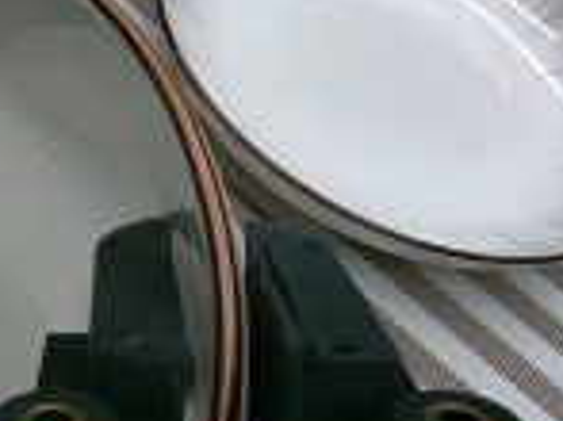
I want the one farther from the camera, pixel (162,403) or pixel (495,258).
Pixel (495,258), by depth.
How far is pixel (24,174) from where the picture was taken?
Estimated at 131 mm.
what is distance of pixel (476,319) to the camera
Its depth is about 272 mm.
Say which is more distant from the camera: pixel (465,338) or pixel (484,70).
Pixel (484,70), I'd say.
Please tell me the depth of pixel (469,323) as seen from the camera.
270 mm, roughly.
